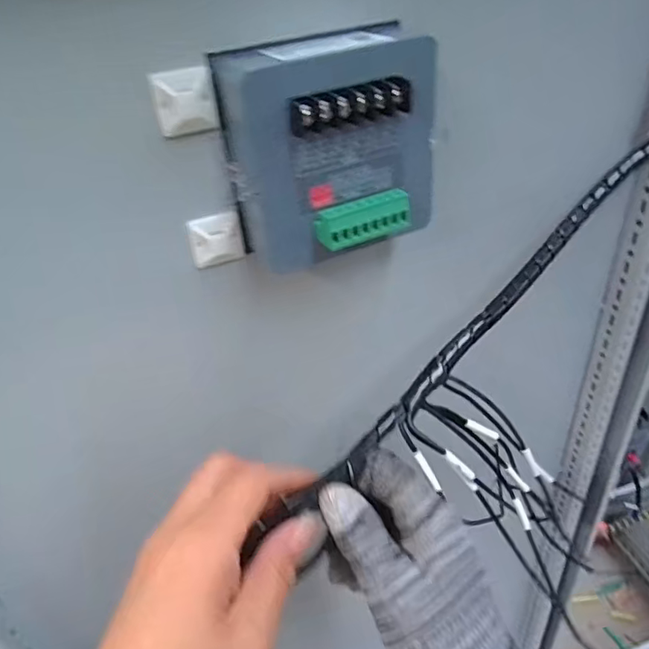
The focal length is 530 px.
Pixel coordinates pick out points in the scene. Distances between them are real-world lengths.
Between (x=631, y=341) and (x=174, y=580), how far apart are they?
405 millimetres

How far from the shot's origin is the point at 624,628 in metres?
1.282

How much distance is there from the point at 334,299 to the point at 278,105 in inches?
5.17

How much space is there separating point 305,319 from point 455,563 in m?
0.153

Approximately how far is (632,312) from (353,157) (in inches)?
12.30

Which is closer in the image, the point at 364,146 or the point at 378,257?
the point at 364,146

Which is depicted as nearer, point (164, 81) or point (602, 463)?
point (164, 81)

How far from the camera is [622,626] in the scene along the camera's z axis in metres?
1.284

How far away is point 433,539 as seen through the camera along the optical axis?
257mm

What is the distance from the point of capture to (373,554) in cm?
25.5

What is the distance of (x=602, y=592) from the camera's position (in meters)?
1.331

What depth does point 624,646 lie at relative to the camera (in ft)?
4.106

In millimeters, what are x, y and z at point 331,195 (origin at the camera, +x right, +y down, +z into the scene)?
(3, -59, 244)

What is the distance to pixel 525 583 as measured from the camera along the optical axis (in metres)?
0.712

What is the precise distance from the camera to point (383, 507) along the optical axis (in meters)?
0.276

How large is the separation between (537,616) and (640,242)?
567 millimetres

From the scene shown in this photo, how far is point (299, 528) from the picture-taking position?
26.5 centimetres

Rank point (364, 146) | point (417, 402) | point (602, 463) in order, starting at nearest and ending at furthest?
point (364, 146), point (417, 402), point (602, 463)

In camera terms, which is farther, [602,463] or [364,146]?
[602,463]

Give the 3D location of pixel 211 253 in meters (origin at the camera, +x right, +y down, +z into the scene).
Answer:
(-0.055, -0.034, 0.258)

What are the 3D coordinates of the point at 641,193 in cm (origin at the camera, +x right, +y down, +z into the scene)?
(22.5, -9.3, 38.0)

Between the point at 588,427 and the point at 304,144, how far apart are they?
426 millimetres

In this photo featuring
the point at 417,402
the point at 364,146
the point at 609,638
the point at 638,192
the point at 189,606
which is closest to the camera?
the point at 189,606
